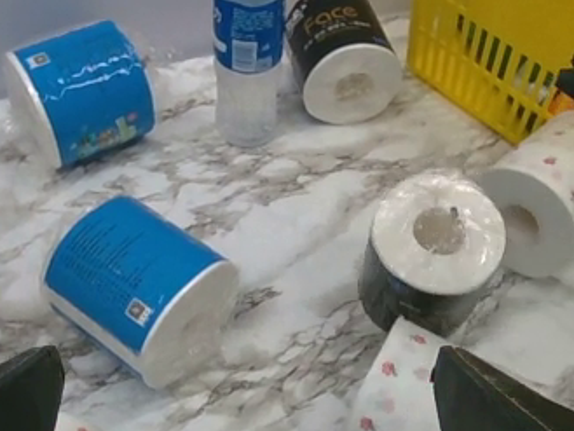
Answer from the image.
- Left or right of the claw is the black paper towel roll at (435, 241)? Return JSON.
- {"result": "right"}
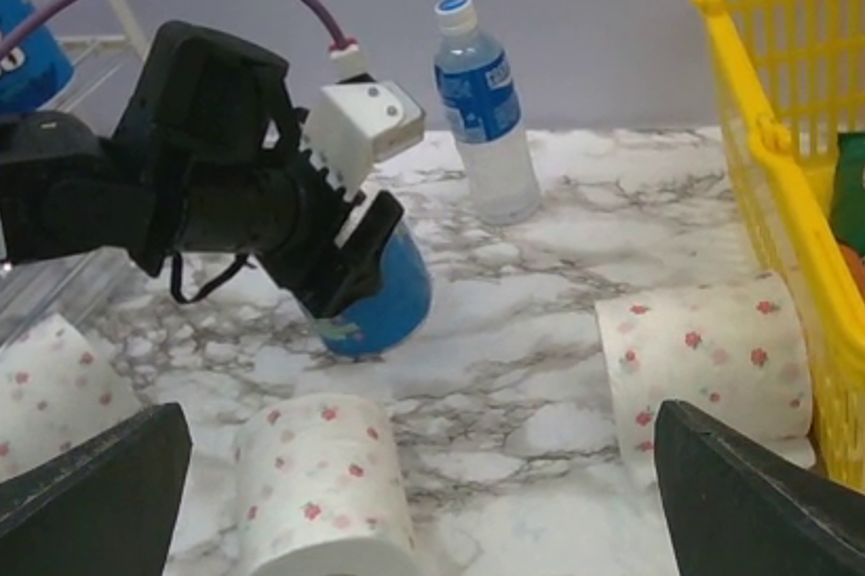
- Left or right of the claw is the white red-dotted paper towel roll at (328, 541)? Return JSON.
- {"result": "left"}
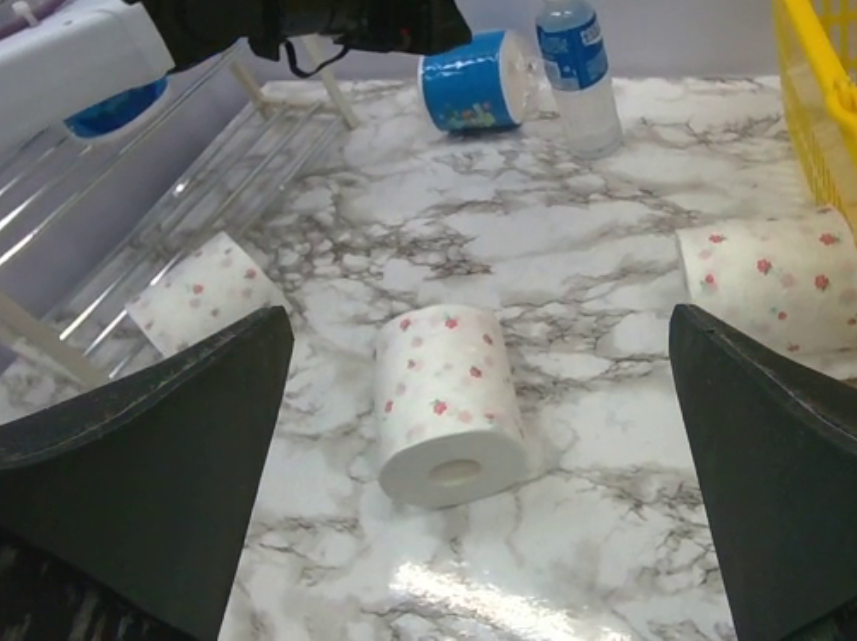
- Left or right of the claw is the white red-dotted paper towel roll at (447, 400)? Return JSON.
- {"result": "left"}
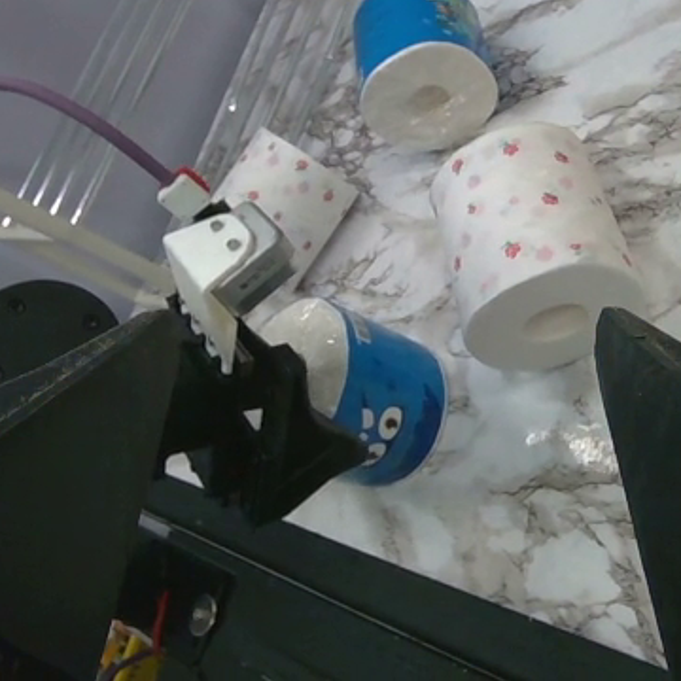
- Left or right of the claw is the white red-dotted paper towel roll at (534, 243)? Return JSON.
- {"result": "right"}
